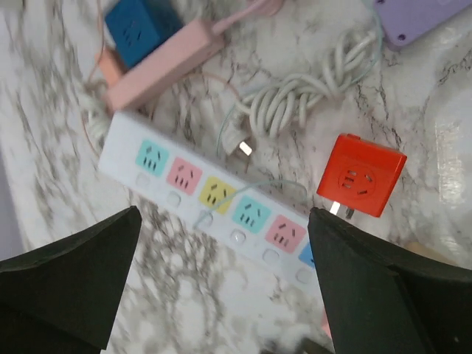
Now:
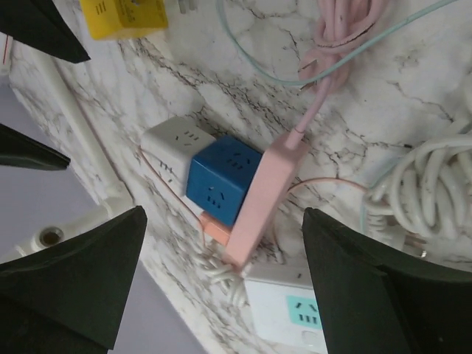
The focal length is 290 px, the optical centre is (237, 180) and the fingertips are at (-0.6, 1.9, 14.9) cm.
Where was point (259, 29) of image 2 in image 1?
out of view
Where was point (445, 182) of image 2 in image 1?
[287, 102]
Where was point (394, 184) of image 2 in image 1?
[260, 93]
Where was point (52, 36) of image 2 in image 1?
out of view
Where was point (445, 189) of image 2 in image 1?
[285, 105]
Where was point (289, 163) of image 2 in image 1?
[206, 38]
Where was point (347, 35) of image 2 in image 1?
out of view
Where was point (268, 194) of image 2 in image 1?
[175, 55]
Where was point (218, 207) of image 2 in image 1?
[128, 44]
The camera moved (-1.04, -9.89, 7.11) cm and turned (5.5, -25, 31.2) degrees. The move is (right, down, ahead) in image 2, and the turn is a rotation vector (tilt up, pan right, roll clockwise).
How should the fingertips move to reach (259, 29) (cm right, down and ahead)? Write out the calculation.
In image 1: out of view, so can't triangulate
Depth ≈ 25.4 cm
Right of the camera = (x - centre x) * depth / focal length = (259 - 237) * 25.4 / 290 = 1.9 cm
Down from the camera = (y - centre y) * depth / focal length = (29 - 180) * 25.4 / 290 = -13.2 cm
From the fingertips = (right, down, depth) - fingertips = (1.9, -13.2, 25.4) - (-0.6, 1.9, 14.9) = (2.5, -15.1, 10.5) cm
Is that point where the fingertips would close? no
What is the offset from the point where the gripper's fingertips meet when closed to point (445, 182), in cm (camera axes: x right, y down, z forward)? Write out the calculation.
In image 1: (287, 102)
Lens distortion: small
Without the rotation = (287, 102) rotated by (-5.5, 25, -31.2) degrees = (376, 68)
Parallax in y = 68 - 182 = -114 px
Pixels from centre = 68 - 180 = -112 px
Depth = (focal length * move down - pixels from centre * move ahead) / parallax = (290 * (-9.89) - (-112) * 7.11) / (-114) = (-2868.1 - (-796.32)) / (-114) = -2071.78 / (-114) = 18.2 cm
Right of the camera = (x - centre x) * depth / focal length = (445 - 237) * 18.2 / 290 = 13.1 cm
Down from the camera = (y - centre y) * depth / focal length = (182 - 180) * 18.2 / 290 = 0.1 cm
From the fingertips = (right, down, depth) - fingertips = (13.1, 0.1, 18.2) - (-0.6, 1.9, 14.9) = (13.7, -1.8, 3.3) cm
Is that point where the fingertips would close? no
